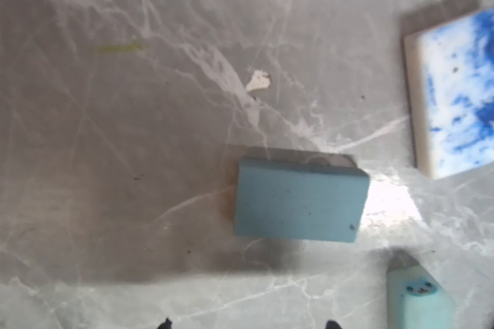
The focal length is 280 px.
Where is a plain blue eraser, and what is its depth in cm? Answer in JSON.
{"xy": [300, 195], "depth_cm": 9.2}
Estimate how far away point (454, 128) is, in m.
0.086
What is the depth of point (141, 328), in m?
0.121
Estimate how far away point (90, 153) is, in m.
0.093
